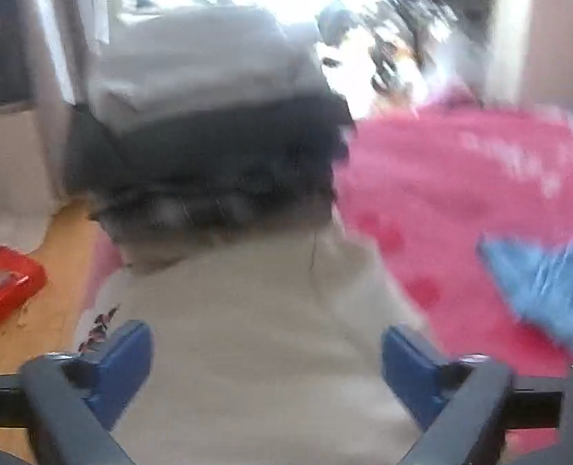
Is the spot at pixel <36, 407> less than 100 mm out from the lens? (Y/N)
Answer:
Y.
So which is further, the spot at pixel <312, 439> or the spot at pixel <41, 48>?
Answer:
The spot at pixel <41, 48>.
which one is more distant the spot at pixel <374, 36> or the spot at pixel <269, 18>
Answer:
The spot at pixel <374, 36>.
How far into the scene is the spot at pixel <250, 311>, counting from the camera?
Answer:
389 mm.
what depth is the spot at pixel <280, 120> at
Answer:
456 mm.
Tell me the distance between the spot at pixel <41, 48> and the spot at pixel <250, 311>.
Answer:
1186 mm.
